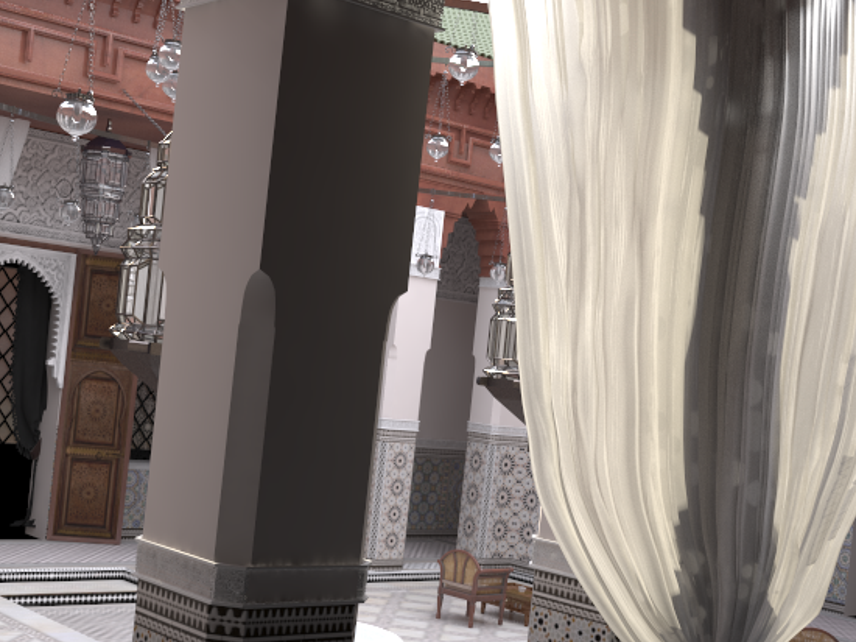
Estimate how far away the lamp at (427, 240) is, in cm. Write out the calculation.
Edges: (429, 201), (423, 277)
Actual size ≈ 31.9 cm
Apparent size = √((429 - 423)² + (277 - 201)²) = 76 px
Focal length ≈ 1380 px
Distance from the camera = focal length × actual size / apparent size = 1380 × 31.9 / 76 = 579.2 cm
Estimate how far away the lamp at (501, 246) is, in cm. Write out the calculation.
Edges: (503, 213), (500, 288)
Actual size ≈ 31.4 cm
Apparent size = √((503 - 500)² + (288 - 213)²) = 75 px
Distance from the camera = focal length × actual size / apparent size = 1380 × 31.4 / 75 = 577.8 cm
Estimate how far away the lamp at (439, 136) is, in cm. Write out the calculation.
Edges: (444, 71), (436, 161)
Actual size ≈ 32.6 cm
Apparent size = √((444 - 436)² + (161 - 71)²) = 90 px
Distance from the camera = focal length × actual size / apparent size = 1380 × 32.6 / 90 = 499.9 cm
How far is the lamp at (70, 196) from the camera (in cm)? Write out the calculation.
Edges: (74, 140), (74, 221)
Actual size ≈ 29.7 cm
Apparent size = 221 - 140 = 81 px
Distance from the camera = focal length × actual size / apparent size = 1380 × 29.7 / 81 = 506.0 cm
